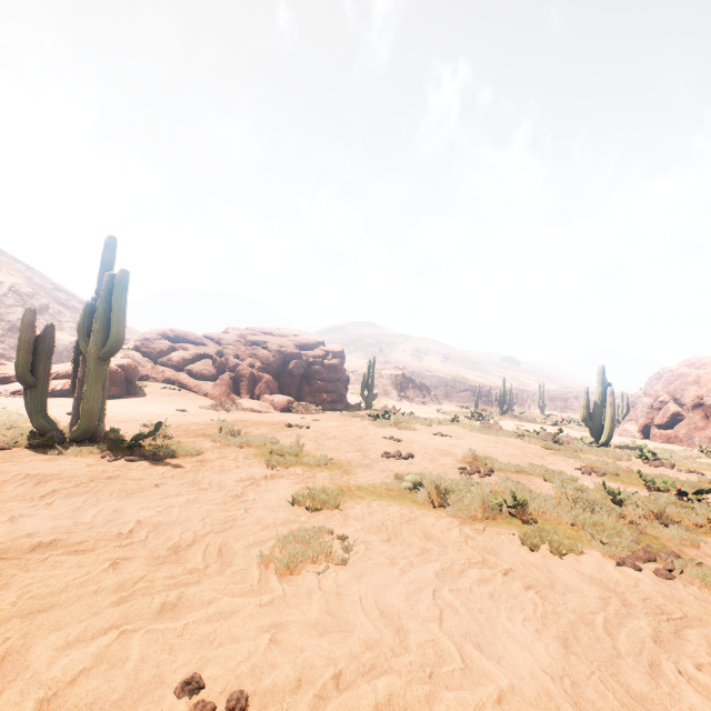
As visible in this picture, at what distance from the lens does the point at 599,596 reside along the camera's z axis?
109 inches

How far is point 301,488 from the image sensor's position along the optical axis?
486 centimetres

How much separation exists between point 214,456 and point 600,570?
5.66m

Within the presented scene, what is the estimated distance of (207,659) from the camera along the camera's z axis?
1.81m

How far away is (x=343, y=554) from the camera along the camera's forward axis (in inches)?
116

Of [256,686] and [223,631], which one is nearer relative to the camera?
[256,686]

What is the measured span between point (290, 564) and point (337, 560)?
0.37 m

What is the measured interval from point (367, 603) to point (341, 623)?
0.84ft

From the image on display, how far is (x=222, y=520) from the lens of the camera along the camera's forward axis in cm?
355

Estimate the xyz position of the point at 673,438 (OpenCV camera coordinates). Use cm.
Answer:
(1612, 419, 1800)

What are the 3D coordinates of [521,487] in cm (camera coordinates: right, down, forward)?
(264, 210, 566)

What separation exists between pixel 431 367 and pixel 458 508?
66919mm

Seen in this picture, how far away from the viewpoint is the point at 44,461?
5000 mm

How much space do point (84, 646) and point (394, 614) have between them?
174cm

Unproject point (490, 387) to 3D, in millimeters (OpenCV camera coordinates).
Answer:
(22805, 5349, 60062)

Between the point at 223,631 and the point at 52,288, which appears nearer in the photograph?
the point at 223,631

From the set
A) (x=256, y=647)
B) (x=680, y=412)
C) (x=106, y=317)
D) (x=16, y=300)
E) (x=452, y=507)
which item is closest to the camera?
(x=256, y=647)

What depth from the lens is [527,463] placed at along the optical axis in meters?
8.33

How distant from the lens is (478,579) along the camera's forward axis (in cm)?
284

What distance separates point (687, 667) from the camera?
6.83ft

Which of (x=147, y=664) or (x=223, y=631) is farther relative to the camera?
(x=223, y=631)

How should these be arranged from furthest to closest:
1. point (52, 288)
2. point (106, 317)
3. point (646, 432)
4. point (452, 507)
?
point (52, 288) → point (646, 432) → point (106, 317) → point (452, 507)

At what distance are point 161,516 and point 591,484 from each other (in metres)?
7.37
